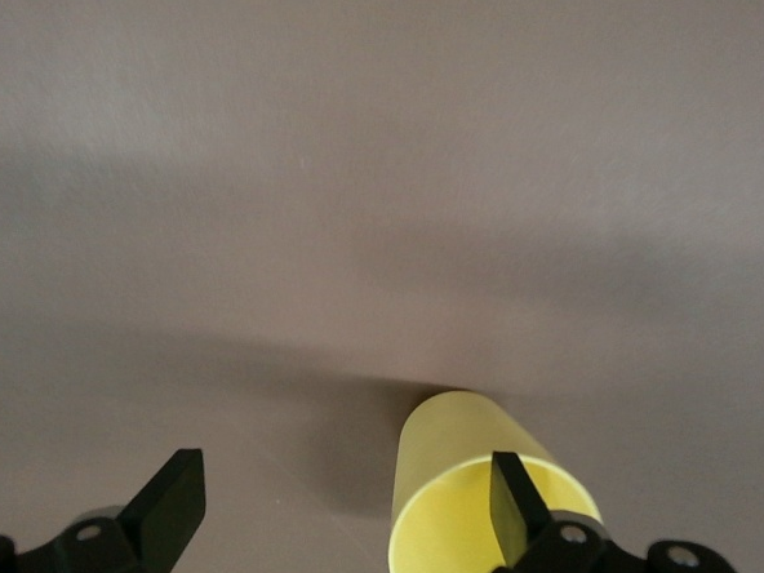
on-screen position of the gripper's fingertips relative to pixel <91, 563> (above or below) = above
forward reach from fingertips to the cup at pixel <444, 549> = 3.8 cm
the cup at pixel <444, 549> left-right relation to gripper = right
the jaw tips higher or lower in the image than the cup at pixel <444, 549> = higher
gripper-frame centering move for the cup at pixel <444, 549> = right 3.8 cm; down 4.7 cm
